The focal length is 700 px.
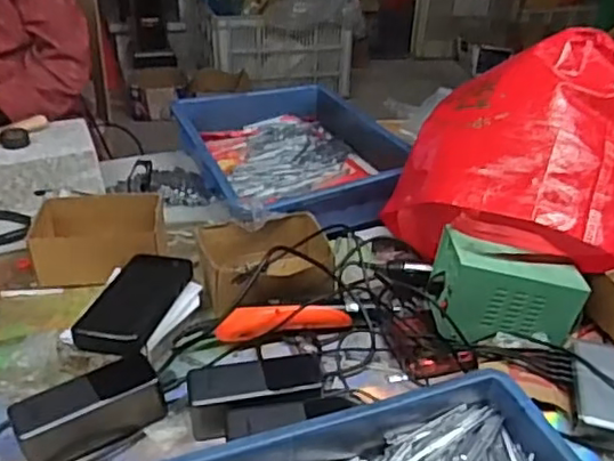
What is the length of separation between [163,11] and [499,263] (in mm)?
2242

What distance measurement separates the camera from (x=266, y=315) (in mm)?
787

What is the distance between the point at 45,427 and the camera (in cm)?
64.0

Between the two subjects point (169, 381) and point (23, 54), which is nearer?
point (169, 381)

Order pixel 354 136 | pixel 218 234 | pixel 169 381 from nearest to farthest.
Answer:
1. pixel 169 381
2. pixel 218 234
3. pixel 354 136

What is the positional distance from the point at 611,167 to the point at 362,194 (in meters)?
0.322

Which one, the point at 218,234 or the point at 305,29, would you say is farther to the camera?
the point at 305,29

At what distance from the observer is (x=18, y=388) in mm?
741

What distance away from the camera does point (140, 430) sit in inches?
26.90

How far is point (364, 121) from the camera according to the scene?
1125mm

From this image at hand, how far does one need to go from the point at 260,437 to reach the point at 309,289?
266 mm

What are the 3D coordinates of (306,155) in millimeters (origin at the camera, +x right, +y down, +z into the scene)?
(1, -123, 1171)

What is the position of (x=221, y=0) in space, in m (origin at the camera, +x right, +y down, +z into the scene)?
(-0.284, -0.784, 2.485)

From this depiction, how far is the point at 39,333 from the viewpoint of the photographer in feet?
2.700

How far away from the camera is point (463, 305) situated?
0.754m

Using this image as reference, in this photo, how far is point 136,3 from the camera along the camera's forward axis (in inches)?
103.58

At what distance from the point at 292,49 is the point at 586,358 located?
6.632ft

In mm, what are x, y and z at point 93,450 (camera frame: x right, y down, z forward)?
(-199, 206, 668)

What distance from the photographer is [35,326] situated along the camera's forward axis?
2.736 ft

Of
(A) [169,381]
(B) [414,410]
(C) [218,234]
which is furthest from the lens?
(C) [218,234]

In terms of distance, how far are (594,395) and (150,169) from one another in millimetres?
707

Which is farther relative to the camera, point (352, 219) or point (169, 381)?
point (352, 219)

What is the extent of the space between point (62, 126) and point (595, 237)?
2.613 feet
